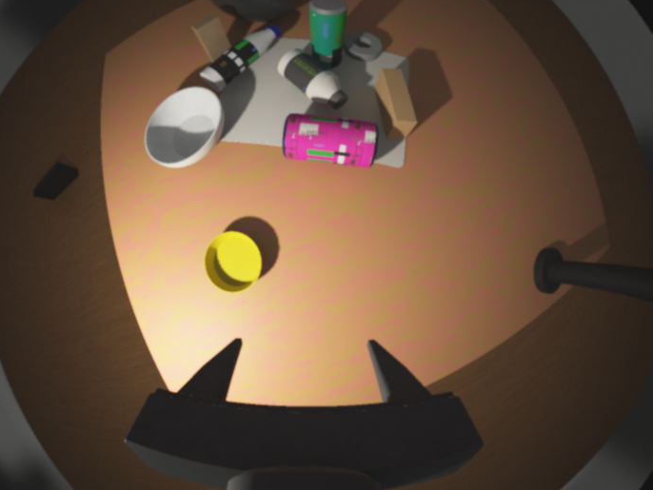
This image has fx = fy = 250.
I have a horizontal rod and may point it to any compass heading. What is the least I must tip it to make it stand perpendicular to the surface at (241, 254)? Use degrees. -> 90 deg
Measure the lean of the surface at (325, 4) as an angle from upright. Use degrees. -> 90 deg
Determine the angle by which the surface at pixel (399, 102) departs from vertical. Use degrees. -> 90 deg
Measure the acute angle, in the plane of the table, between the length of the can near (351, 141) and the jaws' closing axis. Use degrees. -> 6 deg
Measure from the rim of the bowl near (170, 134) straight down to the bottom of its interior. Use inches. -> 1.8 in
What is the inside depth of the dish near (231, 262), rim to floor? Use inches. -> 0.8 in
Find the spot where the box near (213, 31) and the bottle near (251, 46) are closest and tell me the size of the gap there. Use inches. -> 0.5 in
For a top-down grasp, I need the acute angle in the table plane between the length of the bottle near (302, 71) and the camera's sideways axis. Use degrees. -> 49 deg
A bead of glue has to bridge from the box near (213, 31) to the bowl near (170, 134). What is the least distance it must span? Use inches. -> 3.4 in
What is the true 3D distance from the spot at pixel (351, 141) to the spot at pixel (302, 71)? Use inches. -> 5.6 in
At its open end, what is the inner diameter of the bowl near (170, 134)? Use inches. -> 5.2 in
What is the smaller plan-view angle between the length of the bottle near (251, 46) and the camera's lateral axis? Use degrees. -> 48 deg
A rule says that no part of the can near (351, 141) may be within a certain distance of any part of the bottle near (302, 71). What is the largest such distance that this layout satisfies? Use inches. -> 1.0 in
